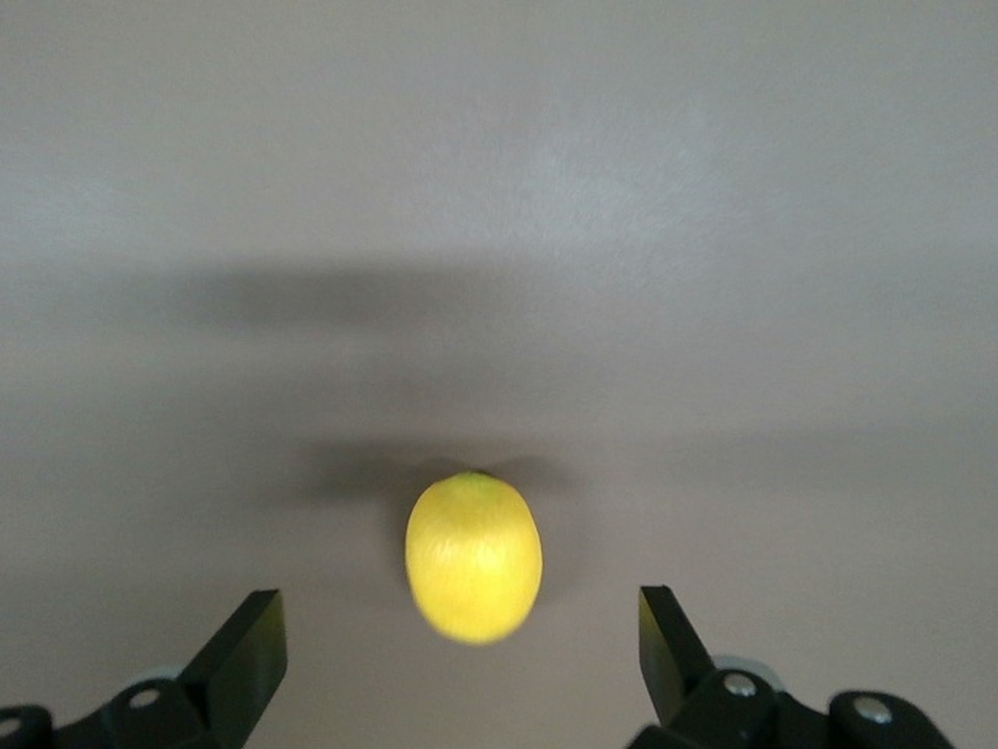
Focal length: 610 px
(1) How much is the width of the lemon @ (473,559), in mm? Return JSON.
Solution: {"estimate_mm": 66}
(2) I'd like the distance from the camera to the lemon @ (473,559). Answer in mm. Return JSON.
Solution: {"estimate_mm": 270}
